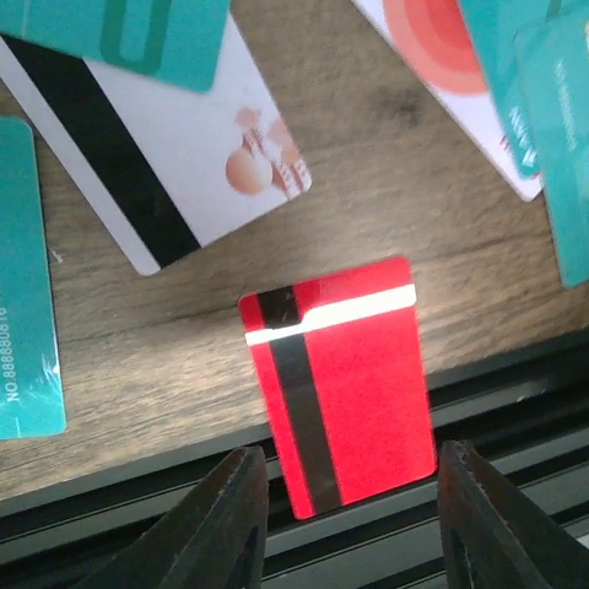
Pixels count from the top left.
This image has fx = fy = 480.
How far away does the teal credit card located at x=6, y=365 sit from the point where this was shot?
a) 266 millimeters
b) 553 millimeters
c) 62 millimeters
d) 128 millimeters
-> d
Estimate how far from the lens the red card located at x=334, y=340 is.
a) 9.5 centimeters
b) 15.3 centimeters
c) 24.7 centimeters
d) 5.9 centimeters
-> b
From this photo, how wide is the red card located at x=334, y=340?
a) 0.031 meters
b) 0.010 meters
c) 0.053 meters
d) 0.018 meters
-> c
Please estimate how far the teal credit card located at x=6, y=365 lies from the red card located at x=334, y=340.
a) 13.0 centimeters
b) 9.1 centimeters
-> b
